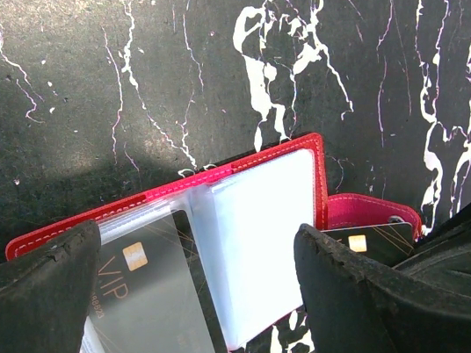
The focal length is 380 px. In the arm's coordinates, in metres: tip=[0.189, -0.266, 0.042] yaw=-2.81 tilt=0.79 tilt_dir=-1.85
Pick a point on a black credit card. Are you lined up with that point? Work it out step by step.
Black credit card: pixel (382, 241)
Spot straight below the gripper: (174, 217)
Error right in the image: about 0.110 m
Error up in the image: about -0.025 m
Image right, in the arm's axes = (cos(yaw), sin(yaw)) = (cos(-2.81), sin(-2.81)) = (-0.946, -0.326)
Image up, in the arm's axes = (-sin(yaw), cos(yaw)) = (0.326, -0.946)
Move = error right * image right + error up * image up = 0.110 * (-0.946, -0.326) + (-0.025) * (0.326, -0.946) = (-0.112, -0.012) m
Goal = tip + move = (0.189, -0.266) + (-0.112, -0.012) = (0.077, -0.278) m
Length of the move = sqrt((-0.112)^2 + (-0.012)^2) = 0.113 m
Lined up (within 0.02 m)? 0.113 >= 0.02, so no
